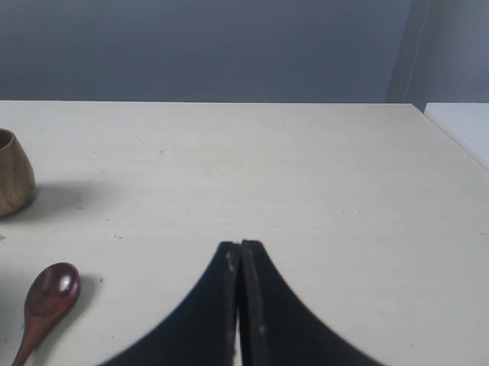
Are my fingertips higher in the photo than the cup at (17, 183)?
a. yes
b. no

b. no

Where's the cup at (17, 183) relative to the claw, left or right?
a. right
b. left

b. left

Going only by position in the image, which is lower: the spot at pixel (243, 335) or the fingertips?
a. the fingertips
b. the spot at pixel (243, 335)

b. the spot at pixel (243, 335)

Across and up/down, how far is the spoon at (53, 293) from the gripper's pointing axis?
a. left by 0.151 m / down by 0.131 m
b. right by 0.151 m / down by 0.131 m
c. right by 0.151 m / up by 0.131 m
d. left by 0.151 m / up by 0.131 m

a. left by 0.151 m / down by 0.131 m

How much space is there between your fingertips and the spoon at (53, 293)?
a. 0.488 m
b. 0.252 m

b. 0.252 m

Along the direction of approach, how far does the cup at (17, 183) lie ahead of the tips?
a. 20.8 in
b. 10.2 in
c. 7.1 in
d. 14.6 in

b. 10.2 in

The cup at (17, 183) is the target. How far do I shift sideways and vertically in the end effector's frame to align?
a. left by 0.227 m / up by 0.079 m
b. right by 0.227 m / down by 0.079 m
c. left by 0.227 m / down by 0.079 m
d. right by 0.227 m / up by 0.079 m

c. left by 0.227 m / down by 0.079 m

